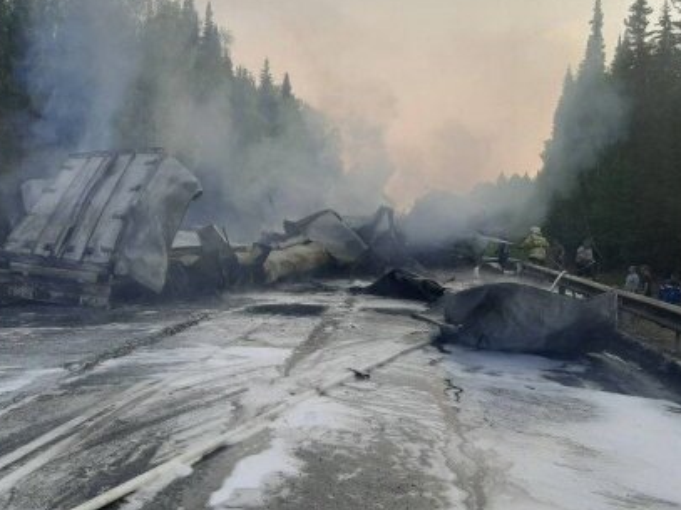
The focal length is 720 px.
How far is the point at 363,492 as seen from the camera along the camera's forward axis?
12.7 ft

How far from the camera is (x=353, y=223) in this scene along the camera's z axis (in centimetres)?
2535

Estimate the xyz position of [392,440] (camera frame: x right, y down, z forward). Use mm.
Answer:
(338, 1240, 4923)

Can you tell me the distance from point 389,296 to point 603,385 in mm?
8973

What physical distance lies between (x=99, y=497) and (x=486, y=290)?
7.11 metres

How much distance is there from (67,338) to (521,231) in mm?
30718

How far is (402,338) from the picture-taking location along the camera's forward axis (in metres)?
10.2

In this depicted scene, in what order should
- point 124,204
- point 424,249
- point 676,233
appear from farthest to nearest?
point 676,233, point 424,249, point 124,204

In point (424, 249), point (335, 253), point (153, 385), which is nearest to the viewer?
point (153, 385)

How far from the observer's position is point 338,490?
3865mm

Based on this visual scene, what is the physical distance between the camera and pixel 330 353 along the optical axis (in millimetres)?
8475

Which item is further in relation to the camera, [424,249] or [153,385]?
[424,249]

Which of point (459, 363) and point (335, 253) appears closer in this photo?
point (459, 363)

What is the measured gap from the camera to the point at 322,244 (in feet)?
70.3

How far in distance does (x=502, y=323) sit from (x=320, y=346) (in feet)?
7.88

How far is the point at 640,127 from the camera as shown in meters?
46.2

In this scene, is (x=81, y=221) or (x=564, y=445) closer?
(x=564, y=445)

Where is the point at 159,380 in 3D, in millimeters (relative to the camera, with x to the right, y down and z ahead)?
(-1642, 1140, 6463)

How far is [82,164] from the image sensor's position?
560 inches

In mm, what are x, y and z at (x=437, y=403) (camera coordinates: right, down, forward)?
(803, 1249, 6218)

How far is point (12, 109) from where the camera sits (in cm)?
3268

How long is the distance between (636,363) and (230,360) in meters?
5.02

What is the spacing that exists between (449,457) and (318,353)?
12.9 ft
